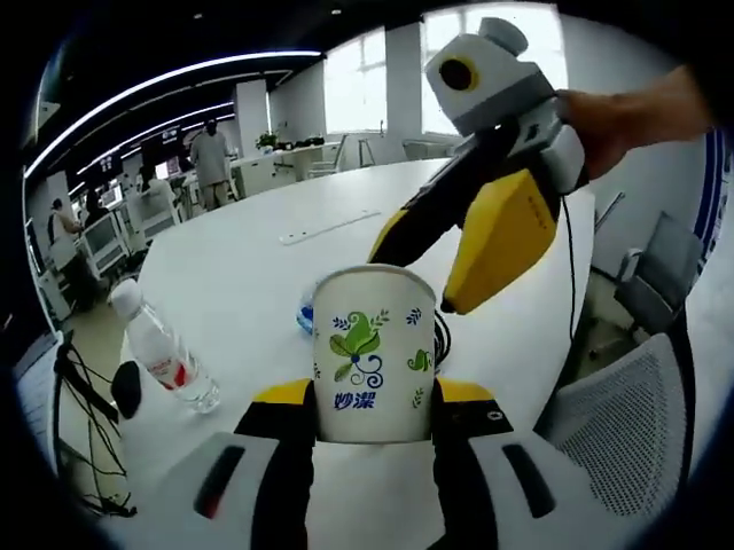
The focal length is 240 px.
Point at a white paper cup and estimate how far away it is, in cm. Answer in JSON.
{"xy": [373, 309], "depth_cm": 10.3}
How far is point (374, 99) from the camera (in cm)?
298.6
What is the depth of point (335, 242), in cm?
53.5
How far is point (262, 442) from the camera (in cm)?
5.6
